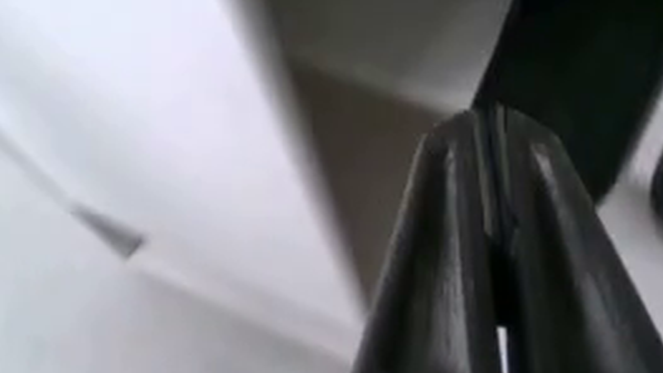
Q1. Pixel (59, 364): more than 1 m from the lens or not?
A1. no

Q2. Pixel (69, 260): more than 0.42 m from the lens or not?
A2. yes

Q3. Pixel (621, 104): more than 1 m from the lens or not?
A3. no

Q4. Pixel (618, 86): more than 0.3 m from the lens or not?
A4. yes

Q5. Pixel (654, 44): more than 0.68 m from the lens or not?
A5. no

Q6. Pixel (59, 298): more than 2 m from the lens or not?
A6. no

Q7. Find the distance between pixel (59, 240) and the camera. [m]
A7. about 0.857 m

